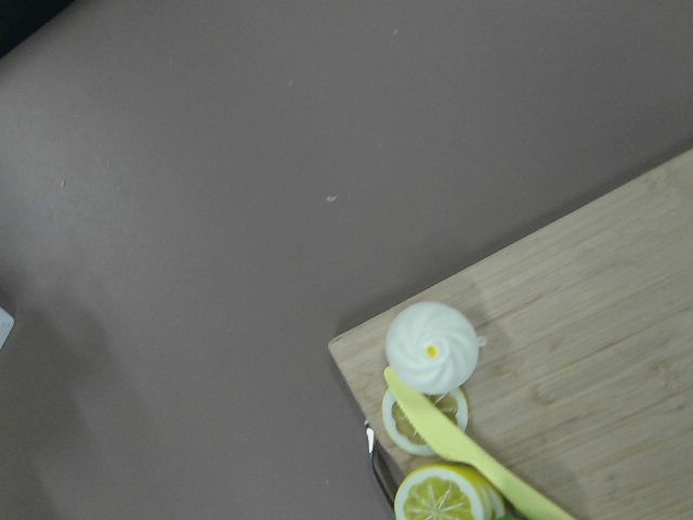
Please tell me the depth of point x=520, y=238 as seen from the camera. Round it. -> 35 centimetres
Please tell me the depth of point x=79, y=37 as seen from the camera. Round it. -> 42 centimetres
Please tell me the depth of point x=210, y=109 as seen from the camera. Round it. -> 40 centimetres
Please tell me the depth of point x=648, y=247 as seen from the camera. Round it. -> 32 centimetres
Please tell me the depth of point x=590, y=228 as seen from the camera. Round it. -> 32 centimetres
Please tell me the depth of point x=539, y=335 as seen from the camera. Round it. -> 33 centimetres
